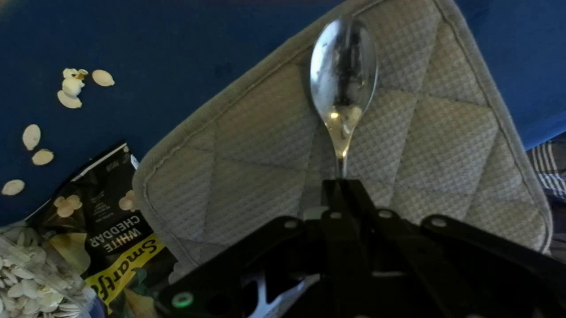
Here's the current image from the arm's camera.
Find the real distance, not the image one, between the point at <311, 58> and the point at <396, 29>. Report lengths in meters. Reply in plain English.
Answer: Straight-line distance, the point at <311, 58> to the point at <396, 29>: 0.049 m.
i need the depth for the point at <482, 201>
Report lengths in meters. Use a full sentence.
Answer: The depth of the point at <482, 201> is 0.200 m.
Depth-wise, how much farther is the point at <209, 50> than the point at <396, 29> (meters)? Use a full sentence.
Answer: Compared with the point at <396, 29>, the point at <209, 50> is farther from the lens by 0.115 m.
The point at <486, 81> and the point at <209, 70>: distance (meters)? Use a full sentence.
Answer: The Euclidean distance from the point at <486, 81> to the point at <209, 70> measures 0.214 m.
In this picture, how far from the camera is the point at <470, 228> (meters)? Use a full sentence.
Answer: The z-distance from the camera to the point at <470, 228> is 0.118 m.
Is the separation between the point at <311, 58> and the camera under 0.07 m?
Answer: No
Depth to the point at <209, 70>, please. Report lengths in meters. Use a full sentence.
Answer: The estimated depth of the point at <209, 70> from the camera is 0.290 m.
i need the depth for the point at <486, 81>
Report lengths in meters. Use a full sentence.
Answer: The estimated depth of the point at <486, 81> from the camera is 0.178 m.
